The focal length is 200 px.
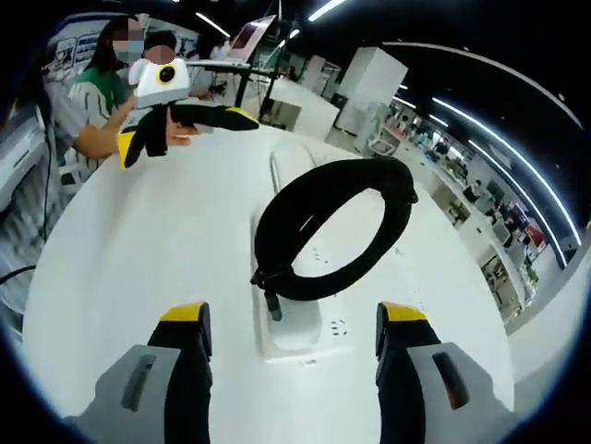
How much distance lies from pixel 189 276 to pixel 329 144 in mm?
648

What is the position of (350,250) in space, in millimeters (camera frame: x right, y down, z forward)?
(92, 46, 306)

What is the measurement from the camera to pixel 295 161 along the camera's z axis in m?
0.47

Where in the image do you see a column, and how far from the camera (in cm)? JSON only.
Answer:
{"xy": [369, 83], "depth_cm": 330.0}

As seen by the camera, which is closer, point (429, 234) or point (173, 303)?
point (173, 303)

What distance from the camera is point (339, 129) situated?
407.2 cm

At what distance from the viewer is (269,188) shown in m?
0.35

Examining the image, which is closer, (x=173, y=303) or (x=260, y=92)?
(x=173, y=303)

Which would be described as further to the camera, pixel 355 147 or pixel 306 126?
pixel 355 147

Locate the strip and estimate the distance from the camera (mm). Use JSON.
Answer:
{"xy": [297, 327], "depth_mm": 118}

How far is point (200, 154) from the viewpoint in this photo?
357mm

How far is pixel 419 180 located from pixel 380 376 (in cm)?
267.3

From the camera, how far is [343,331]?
17.5 centimetres

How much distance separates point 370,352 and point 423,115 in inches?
211.88

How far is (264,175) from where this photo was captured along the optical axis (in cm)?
37.7

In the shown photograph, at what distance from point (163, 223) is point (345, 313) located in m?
0.25

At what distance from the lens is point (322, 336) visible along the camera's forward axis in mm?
160

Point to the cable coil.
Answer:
[323, 231]

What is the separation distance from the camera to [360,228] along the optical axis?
36.0cm

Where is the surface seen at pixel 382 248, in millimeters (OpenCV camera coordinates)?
(62, 18, 126)
